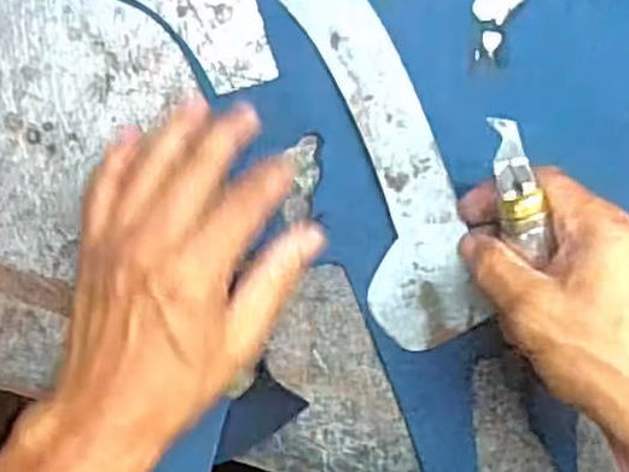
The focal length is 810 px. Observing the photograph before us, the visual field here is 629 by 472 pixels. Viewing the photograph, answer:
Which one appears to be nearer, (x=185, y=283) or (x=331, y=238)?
(x=185, y=283)

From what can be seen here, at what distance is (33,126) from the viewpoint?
1.319ft

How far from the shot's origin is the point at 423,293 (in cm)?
40.7

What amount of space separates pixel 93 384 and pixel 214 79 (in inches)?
6.41

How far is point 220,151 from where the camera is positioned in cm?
36.1

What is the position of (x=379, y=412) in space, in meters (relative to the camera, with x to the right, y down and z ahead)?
(0.034, 0.091, 0.420)

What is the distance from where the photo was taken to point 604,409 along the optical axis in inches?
12.97

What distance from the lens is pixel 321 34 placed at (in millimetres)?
398

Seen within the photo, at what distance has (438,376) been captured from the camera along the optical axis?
41.6cm

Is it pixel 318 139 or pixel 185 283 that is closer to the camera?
pixel 185 283

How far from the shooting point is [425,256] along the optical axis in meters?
0.406

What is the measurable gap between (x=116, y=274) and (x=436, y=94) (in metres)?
0.180

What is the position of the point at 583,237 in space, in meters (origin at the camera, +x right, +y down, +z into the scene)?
(0.114, 0.001, 0.345)

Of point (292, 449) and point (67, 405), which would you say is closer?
point (67, 405)

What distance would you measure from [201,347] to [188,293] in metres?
0.022

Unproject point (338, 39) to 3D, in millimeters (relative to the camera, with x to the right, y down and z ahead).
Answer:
(12, -96, 397)

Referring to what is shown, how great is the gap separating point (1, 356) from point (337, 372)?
0.170 metres

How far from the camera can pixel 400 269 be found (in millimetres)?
409

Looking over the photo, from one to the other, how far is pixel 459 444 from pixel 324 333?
90 mm

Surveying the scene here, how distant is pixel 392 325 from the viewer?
0.411 metres

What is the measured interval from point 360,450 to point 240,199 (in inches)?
6.22
